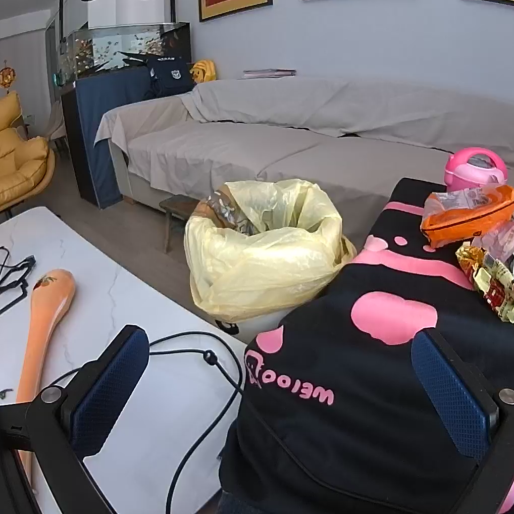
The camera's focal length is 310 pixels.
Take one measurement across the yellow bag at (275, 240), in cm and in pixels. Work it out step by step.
Actual size ~ 23.3 cm
Opposite edges: (188, 267), (341, 221)
Size in the image = sqrt((341 - 188)**2 + (267 - 221)**2) = 160 px
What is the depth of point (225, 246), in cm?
38.7
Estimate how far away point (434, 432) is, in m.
0.181
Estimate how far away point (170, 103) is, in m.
1.801
